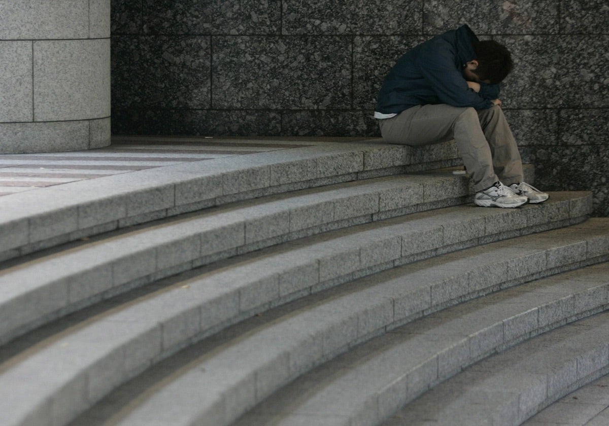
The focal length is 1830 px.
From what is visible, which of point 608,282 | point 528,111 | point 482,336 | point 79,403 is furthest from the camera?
point 528,111

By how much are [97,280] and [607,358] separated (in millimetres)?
4489

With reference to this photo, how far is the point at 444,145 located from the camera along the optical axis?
15.4 m

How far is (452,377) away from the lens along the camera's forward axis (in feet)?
33.5

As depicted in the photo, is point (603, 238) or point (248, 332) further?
point (603, 238)

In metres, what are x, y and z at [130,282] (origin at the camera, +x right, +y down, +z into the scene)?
(-0.86, 0.34, 8.98)

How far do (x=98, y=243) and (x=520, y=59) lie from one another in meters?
7.80

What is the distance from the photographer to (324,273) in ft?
34.7

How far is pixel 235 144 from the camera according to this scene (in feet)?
50.4

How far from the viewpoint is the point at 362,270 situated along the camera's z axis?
37.4 feet

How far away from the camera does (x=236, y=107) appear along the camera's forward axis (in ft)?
55.2

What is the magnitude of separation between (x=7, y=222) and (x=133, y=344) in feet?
4.08

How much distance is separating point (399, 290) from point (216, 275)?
5.18ft

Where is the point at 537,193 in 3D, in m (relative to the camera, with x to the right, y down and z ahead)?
(1.86, -0.16, 14.62)

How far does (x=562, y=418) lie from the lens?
412 inches

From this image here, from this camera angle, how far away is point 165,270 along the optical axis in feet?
31.2

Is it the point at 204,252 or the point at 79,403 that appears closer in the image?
the point at 79,403

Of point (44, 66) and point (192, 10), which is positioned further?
point (192, 10)

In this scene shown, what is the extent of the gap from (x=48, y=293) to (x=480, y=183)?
21.2 ft

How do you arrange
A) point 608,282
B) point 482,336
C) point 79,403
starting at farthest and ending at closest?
point 608,282
point 482,336
point 79,403

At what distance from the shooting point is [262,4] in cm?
1647

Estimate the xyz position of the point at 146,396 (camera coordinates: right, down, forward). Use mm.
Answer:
(-635, 739, 7344)

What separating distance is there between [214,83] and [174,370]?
354 inches
